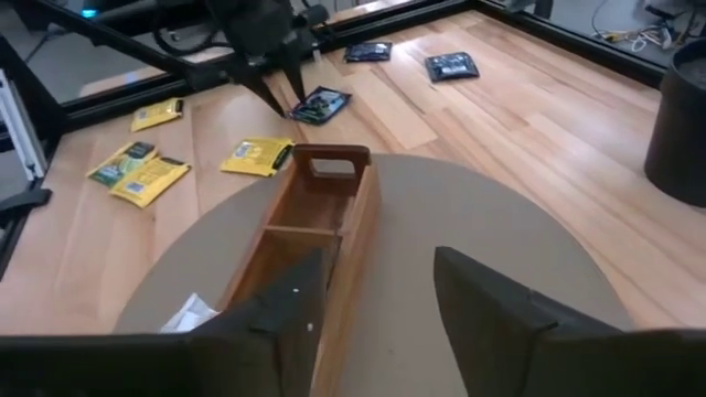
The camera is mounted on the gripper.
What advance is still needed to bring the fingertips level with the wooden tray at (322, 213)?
21.0 cm
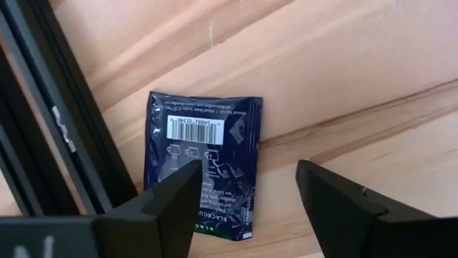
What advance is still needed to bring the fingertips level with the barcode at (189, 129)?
1.2 cm
